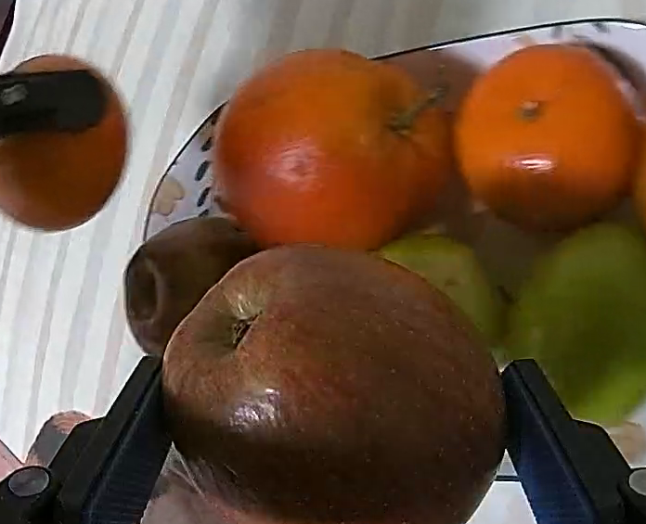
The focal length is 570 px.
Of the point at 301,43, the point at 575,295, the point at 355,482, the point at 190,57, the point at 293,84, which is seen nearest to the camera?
the point at 355,482

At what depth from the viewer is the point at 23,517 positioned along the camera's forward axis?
6.5 cm

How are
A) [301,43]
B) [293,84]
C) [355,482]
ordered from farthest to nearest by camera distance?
1. [301,43]
2. [293,84]
3. [355,482]

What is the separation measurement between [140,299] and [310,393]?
150mm

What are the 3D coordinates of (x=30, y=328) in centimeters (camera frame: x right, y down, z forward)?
(-21.1, 5.1, 37.5)

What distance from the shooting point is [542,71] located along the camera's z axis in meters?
0.157

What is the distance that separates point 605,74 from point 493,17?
8.9 centimetres

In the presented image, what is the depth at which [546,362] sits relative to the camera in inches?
5.85

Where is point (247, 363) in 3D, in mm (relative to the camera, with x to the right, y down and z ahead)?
(-12, 16, 91)

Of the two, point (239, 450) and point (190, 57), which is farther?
point (190, 57)

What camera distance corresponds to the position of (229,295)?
0.101 meters

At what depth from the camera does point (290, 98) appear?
17.0 centimetres

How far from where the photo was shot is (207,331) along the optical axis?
0.328 ft

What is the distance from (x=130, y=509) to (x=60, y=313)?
1.011 feet

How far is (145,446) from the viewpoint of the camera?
0.304 feet

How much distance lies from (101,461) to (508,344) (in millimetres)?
119

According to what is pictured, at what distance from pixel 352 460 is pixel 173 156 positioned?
262 mm

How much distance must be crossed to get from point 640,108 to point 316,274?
0.489 feet

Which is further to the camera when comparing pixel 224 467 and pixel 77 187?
pixel 77 187

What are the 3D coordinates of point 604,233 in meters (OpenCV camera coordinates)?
(0.079, -0.007, 0.148)

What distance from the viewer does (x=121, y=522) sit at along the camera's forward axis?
7.9 centimetres

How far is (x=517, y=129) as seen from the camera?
0.519 feet
